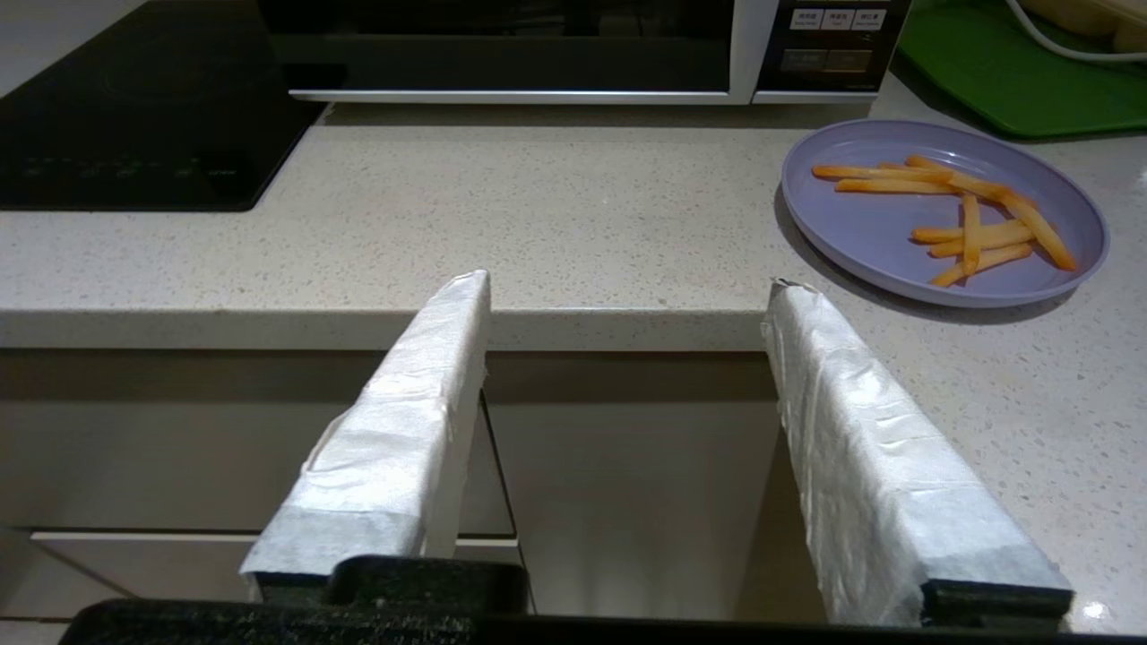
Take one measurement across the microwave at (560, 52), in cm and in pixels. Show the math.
True size ≈ 47.9 cm
Edges: (274, 52), (892, 52)
Size in pixels = 892 - 274 = 618 px
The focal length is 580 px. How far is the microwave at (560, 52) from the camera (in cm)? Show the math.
Depth = focal length · true size / size in pixels = 580 · 47.9 / 618 = 45.0 cm
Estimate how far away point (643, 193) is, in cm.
40.0
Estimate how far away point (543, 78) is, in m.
0.464
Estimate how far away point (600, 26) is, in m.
0.434
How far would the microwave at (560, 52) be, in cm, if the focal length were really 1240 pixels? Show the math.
Depth = focal length · true size / size in pixels = 1240 · 47.9 / 618 = 96.1 cm
